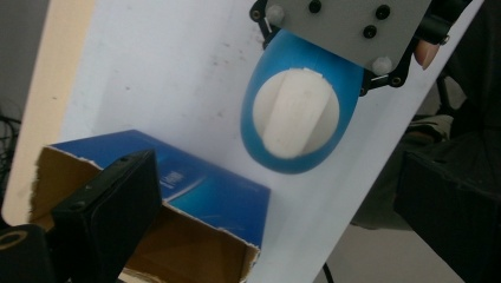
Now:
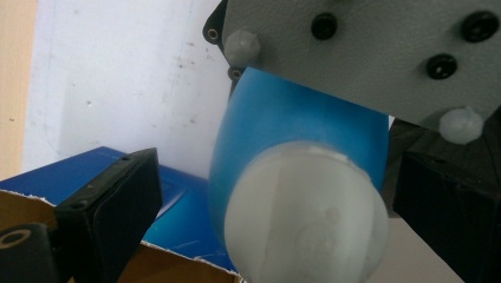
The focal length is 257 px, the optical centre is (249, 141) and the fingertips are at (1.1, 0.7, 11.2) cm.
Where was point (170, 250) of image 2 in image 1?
[198, 219]
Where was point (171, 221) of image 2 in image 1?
[197, 196]
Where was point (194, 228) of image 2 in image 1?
[217, 205]
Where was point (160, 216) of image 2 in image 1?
[187, 191]
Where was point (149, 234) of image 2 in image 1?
[179, 203]
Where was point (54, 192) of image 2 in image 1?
[100, 158]
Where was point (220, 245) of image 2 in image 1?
[239, 223]
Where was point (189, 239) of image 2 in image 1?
[213, 213]
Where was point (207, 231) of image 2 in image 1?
[226, 209]
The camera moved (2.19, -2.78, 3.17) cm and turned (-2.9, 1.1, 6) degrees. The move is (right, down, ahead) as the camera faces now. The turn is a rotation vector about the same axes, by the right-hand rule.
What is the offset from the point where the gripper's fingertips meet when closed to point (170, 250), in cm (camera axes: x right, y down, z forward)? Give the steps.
Same point in image 1: (198, 219)
Lens distortion: small
Corrected for the turn = (198, 219) rotated by (2.9, -1.1, -6) degrees = (201, 210)
Disparity in y = 210 - 250 = -40 px
Pixels from centre = 210 - 141 = 69 px
Depth = (focal length · move down - pixels from centre · move ahead) / disparity = (257 · (-2.78) - 69 · 3.17) / (-40) = (-714.46 - 218.73) / (-40) = -933.19 / (-40) = 23.3 cm
Right of the camera = (x - centre x) · depth / focal length = (170 - 249) · 23.3 / 257 = -7.2 cm
Down from the camera = (y - centre y) · depth / focal length = (250 - 141) · 23.3 / 257 = 9.9 cm
Offset = (right, down, depth) - fingertips = (-7.2, 9.9, 23.3) - (1.1, 0.7, 11.2) = (-8.3, 9.2, 12.1) cm
Between the fingers? no
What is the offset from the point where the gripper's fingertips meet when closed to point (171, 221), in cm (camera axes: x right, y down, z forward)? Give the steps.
Same point in image 1: (197, 196)
Lens distortion: small
Corrected for the turn = (197, 196) rotated by (2.9, -1.1, -6) degrees = (198, 188)
Disparity in y = 188 - 221 = -33 px
Pixels from centre = 188 - 141 = 47 px
Depth = (focal length · move down - pixels from centre · move ahead) / disparity = (257 · (-2.78) - 47 · 3.17) / (-33) = (-714.46 - 148.99) / (-33) = -863.45 / (-33) = 26.2 cm
Right of the camera = (x - centre x) · depth / focal length = (171 - 249) · 26.2 / 257 = -8.0 cm
Down from the camera = (y - centre y) · depth / focal length = (221 - 141) · 26.2 / 257 = 8.2 cm
Offset = (right, down, depth) - fingertips = (-8.0, 8.2, 26.2) - (1.1, 0.7, 11.2) = (-9.1, 7.5, 15.0) cm
Between the fingers? no
